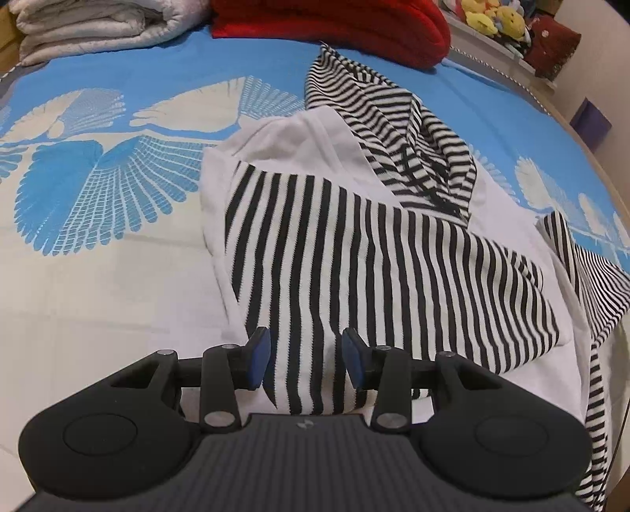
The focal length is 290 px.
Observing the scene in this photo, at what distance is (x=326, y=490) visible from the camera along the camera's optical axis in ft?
0.131

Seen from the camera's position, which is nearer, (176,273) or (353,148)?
(176,273)

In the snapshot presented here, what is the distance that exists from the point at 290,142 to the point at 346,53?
429mm

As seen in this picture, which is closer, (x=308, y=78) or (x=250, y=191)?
(x=250, y=191)

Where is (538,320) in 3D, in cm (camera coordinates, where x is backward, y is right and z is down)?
(-25.2, 25.7, 6.5)

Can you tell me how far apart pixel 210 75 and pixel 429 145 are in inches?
13.66

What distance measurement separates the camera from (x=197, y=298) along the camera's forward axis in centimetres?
20.5

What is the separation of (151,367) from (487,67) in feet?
4.745

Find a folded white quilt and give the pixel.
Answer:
(98, 28)

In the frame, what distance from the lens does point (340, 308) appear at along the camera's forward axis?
22.1 centimetres

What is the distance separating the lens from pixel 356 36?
0.515m

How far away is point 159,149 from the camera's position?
0.268m

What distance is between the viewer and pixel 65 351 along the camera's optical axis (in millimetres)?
157

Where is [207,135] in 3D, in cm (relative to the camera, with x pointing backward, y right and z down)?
(-29.2, -11.4, -14.1)

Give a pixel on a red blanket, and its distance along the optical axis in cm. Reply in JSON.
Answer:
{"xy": [335, 28], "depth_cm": 49.3}

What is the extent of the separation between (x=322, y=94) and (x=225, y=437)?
0.414m

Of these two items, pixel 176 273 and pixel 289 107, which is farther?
pixel 289 107

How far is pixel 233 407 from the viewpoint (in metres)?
0.064

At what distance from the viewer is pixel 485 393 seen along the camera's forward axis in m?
0.063
